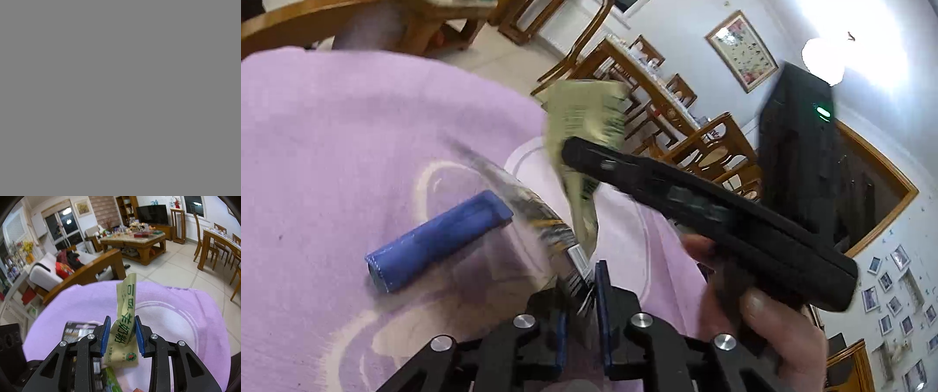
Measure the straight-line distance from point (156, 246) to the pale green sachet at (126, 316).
229.3 centimeters.
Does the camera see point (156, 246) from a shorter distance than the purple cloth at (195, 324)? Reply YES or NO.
NO.
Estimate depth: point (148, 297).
19.0 centimeters.
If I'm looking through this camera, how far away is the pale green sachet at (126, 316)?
10.8 centimeters.
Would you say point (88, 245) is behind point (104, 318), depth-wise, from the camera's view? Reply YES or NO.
YES.
